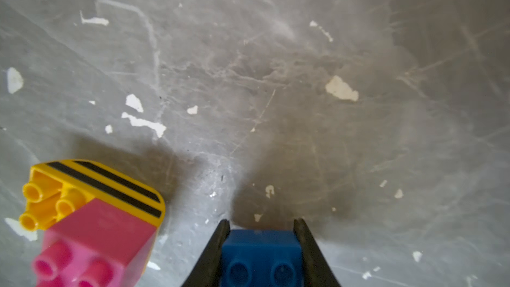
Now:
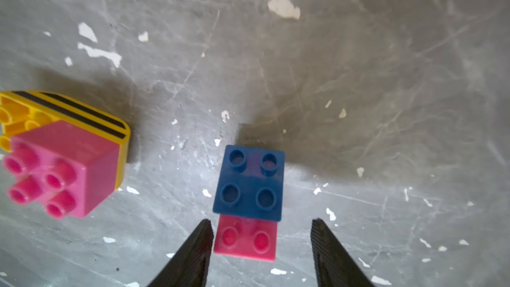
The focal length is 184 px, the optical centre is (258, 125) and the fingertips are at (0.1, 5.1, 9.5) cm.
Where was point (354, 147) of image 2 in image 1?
[410, 229]
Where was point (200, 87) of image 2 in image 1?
[246, 161]
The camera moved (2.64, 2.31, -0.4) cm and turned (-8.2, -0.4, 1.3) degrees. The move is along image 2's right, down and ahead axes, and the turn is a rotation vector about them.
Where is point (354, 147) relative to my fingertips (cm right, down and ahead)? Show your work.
Same point in image 1: (410, 229)
Lens distortion: small
Without the rotation = (410, 229) rotated by (8.2, 0.4, -1.3) degrees = (404, 194)
Shift in x = 404 - 354 = 50 px
Pixels from centre = 404 - 258 = 146 px
Depth = (focal length * move right - pixels from centre * move ahead) / shift = (184 * 2.64 - 146 * (-0.4)) / 50 = (485.76 - (-58.4)) / 50 = 544.16 / 50 = 10.9 cm
Right of the camera = (x - centre x) * depth / focal length = (354 - 258) * 10.9 / 184 = 5.7 cm
Down from the camera = (y - centre y) * depth / focal length = (147 - 125) * 10.9 / 184 = 1.3 cm
From the fingertips = (right, down, depth) - fingertips = (5.7, 1.3, 10.9) - (0.1, 5.1, 9.5) = (5.6, -3.8, 1.4) cm
If I closed now, would that point be between the fingertips? no
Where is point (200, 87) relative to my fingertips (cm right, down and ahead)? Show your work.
Same point in image 1: (246, 161)
Lens distortion: small
Without the rotation = (246, 161) rotated by (8.2, 0.4, -1.3) degrees = (248, 134)
Shift in x = 248 - 200 = 48 px
Pixels from centre = 248 - 258 = -10 px
Depth = (focal length * move right - pixels from centre * move ahead) / shift = (184 * 2.64 - (-10) * (-0.4)) / 48 = (485.76 - 4) / 48 = 481.76 / 48 = 10.0 cm
Right of the camera: about -3.2 cm
Down from the camera: about -1.9 cm
From the fingertips = (right, down, depth) - fingertips = (-3.2, -1.9, 10.0) - (0.1, 5.1, 9.5) = (-3.3, -7.0, 0.5) cm
If I closed now, would that point be between the fingertips? no
